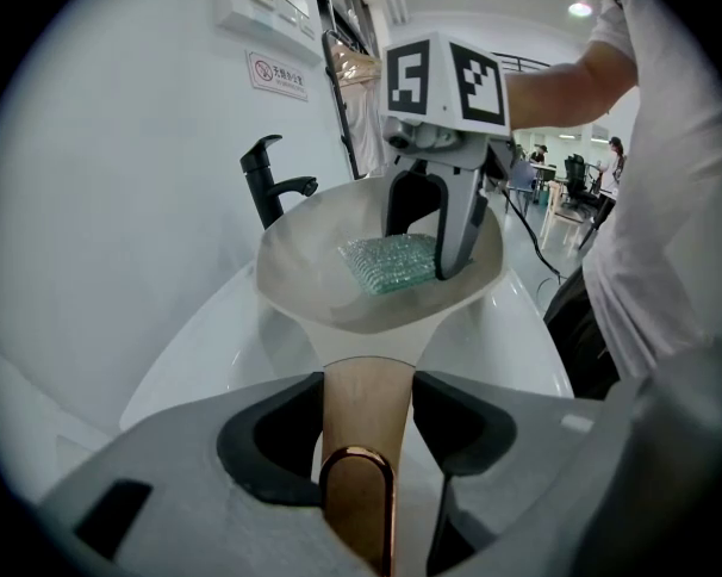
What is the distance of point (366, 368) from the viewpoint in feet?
0.322

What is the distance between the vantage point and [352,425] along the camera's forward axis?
0.246ft

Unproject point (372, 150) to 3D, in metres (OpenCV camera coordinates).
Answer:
(0.061, -0.809, 0.901)

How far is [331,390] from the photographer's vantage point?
3.61 inches

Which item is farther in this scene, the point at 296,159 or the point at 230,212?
the point at 296,159

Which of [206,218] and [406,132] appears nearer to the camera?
[406,132]

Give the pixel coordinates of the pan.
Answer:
(307, 271)

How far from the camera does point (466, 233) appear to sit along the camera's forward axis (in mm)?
125

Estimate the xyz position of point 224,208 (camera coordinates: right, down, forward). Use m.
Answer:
(-0.254, -0.148, 0.273)

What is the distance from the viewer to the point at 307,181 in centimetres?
22.2

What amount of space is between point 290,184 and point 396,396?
11.03 inches

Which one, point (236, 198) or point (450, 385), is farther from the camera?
point (236, 198)

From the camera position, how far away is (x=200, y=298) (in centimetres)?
25.0

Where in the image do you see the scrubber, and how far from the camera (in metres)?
(390, 265), 0.143 metres

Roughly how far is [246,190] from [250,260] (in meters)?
0.147

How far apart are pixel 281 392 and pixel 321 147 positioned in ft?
2.235

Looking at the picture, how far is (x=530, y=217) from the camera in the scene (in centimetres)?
207.1

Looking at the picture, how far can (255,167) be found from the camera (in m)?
0.218
